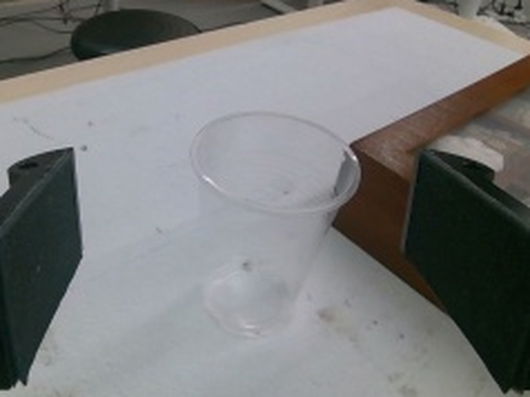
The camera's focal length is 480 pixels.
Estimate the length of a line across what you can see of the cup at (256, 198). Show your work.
Physical span ≈ 9.6 cm
Opposite edges: (205, 296), (299, 119)
Apparent span = √((299 - 205)² + (296 - 119)²) = 200 px
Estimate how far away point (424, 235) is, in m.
0.10
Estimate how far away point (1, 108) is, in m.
0.40
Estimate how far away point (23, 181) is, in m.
0.09
